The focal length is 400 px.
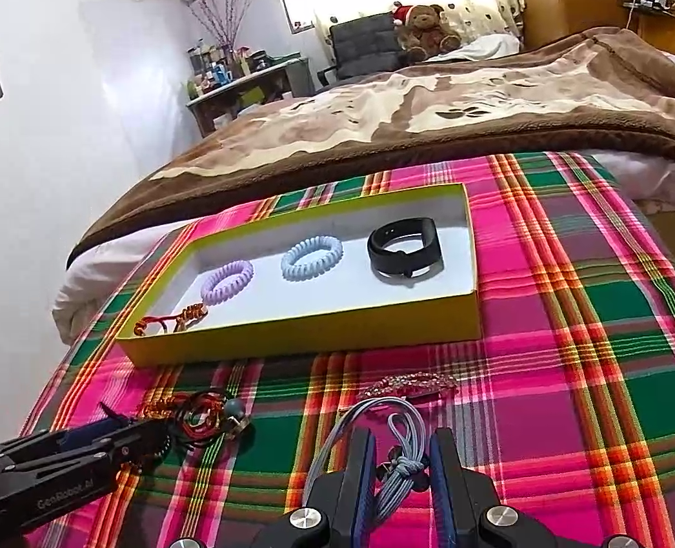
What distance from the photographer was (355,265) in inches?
12.13

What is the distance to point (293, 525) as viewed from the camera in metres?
0.067

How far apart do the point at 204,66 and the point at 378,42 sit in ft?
3.875

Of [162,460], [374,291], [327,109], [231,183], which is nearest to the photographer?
[162,460]

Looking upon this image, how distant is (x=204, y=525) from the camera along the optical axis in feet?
0.545

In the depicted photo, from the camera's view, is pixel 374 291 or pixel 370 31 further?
pixel 370 31

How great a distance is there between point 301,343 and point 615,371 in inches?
7.06

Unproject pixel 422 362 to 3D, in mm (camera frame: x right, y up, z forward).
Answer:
(46, -48, 211)

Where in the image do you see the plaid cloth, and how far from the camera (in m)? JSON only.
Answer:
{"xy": [595, 425], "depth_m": 0.142}

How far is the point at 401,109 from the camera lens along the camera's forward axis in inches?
42.00

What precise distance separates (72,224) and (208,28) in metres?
1.781

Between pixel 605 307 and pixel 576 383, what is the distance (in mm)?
61

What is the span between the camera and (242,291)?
33.5 centimetres

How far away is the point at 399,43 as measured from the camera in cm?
219.3

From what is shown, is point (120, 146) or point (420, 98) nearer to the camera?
point (420, 98)

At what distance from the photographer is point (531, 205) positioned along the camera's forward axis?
1.006 ft

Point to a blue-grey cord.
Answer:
[395, 470]

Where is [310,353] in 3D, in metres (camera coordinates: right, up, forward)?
(-0.017, -0.049, 0.243)

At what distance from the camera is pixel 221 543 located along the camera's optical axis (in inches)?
6.12
